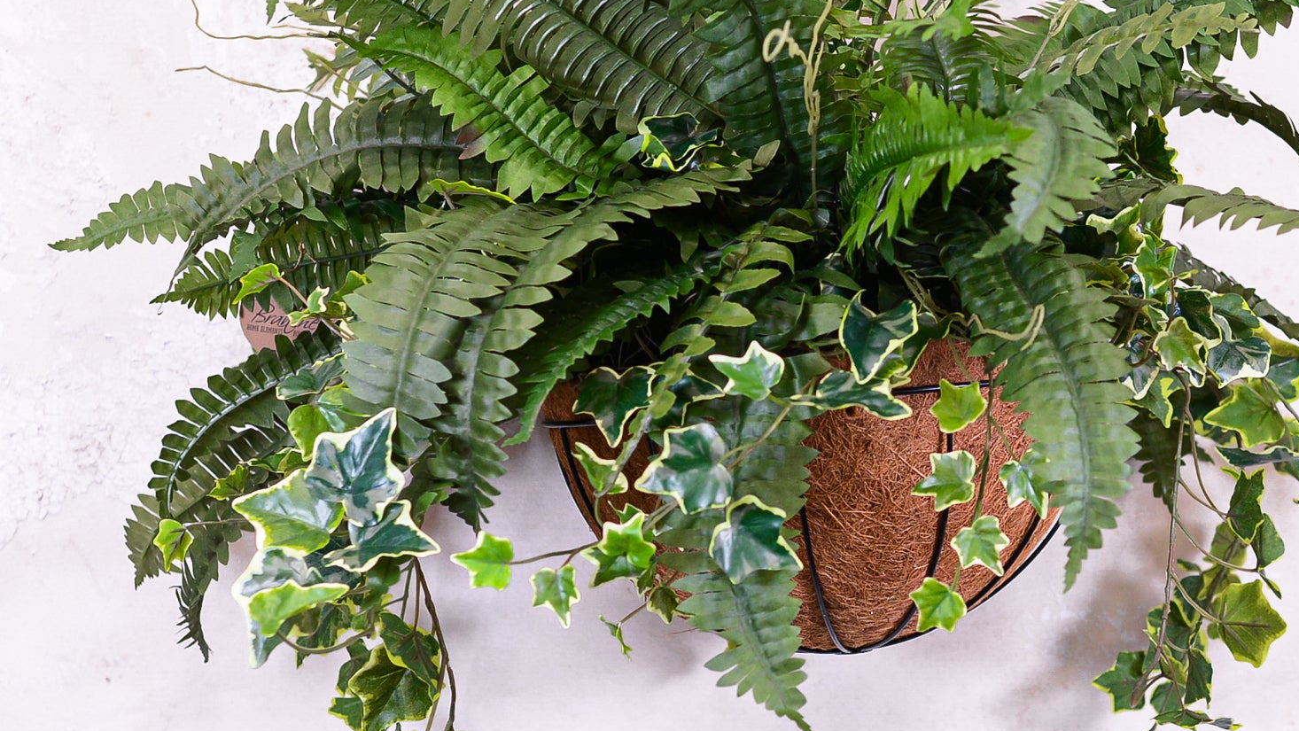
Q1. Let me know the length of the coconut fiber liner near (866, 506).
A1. 10.1 inches

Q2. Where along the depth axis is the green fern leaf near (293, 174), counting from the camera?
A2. 32.8 inches

